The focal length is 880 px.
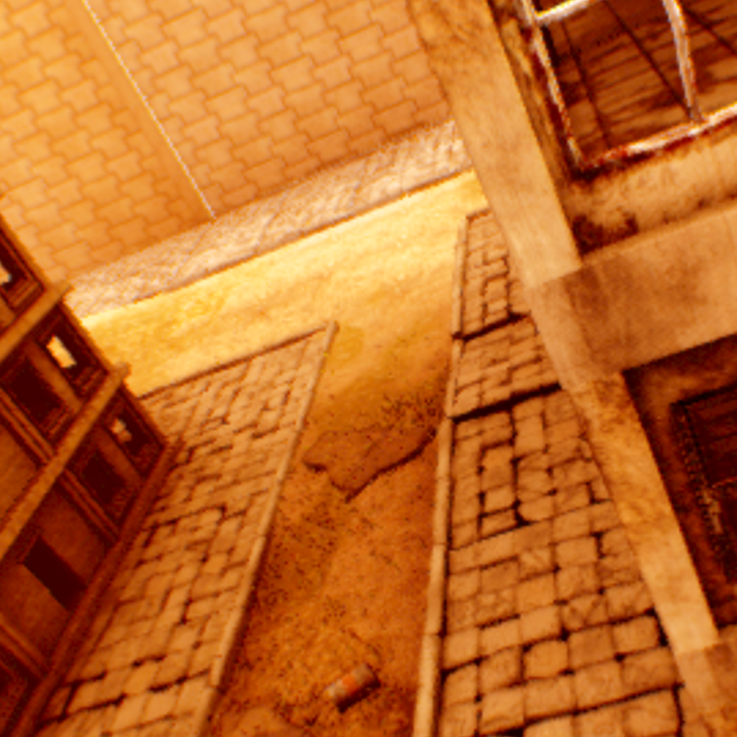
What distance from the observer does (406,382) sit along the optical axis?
2705 cm

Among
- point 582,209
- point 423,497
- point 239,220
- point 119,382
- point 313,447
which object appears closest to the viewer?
point 582,209

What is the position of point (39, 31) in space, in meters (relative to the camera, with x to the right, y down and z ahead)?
(-16.27, -16.93, 49.74)

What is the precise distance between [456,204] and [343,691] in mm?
25180

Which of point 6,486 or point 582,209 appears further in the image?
point 6,486

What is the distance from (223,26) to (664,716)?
43779mm

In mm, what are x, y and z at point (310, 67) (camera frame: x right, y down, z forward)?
(-2555, -15536, 48574)

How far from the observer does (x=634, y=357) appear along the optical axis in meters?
4.70

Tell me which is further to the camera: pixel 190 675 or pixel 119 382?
pixel 119 382

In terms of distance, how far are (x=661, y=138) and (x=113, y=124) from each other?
5087cm

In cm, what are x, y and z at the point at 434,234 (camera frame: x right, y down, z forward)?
(291, -526, 3601)

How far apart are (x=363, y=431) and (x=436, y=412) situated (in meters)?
2.28

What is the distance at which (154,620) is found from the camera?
893 inches

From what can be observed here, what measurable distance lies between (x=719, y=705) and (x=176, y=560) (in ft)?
66.7

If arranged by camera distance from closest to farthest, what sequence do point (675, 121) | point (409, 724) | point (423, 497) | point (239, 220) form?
1. point (675, 121)
2. point (409, 724)
3. point (423, 497)
4. point (239, 220)

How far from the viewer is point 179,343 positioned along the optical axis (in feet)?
130

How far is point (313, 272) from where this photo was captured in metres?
37.9

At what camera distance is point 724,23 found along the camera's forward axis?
24.4ft

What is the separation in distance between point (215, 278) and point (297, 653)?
27.1 metres

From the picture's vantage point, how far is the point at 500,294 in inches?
1117

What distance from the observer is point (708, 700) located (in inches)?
235

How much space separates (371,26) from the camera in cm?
4716

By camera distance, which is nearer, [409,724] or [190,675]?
[409,724]
